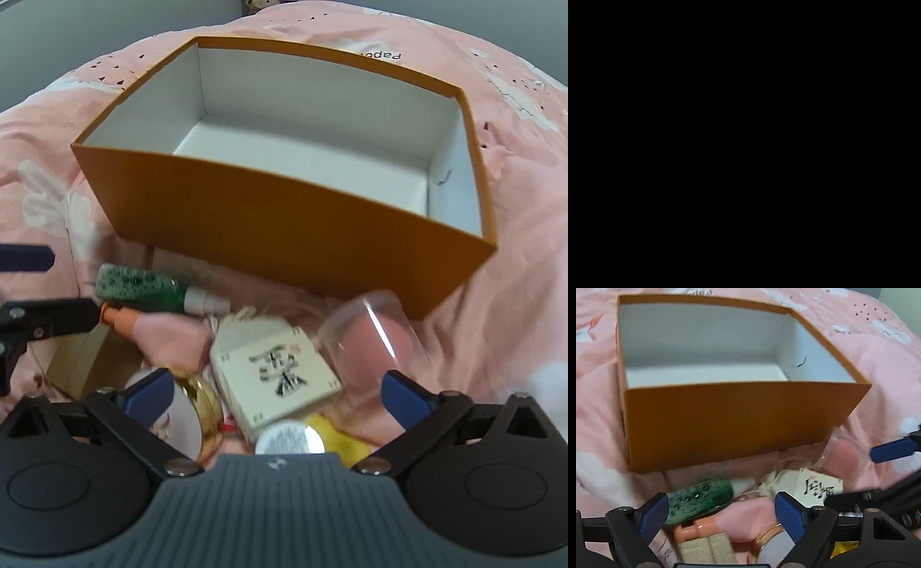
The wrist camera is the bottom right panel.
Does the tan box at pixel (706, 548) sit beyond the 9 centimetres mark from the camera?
Yes
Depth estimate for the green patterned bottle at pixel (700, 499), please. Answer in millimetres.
About 226 millimetres
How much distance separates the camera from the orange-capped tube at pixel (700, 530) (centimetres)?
About 21.2 centimetres
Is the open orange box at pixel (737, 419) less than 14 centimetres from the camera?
No
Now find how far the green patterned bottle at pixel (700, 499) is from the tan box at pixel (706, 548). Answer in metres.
About 0.056 metres
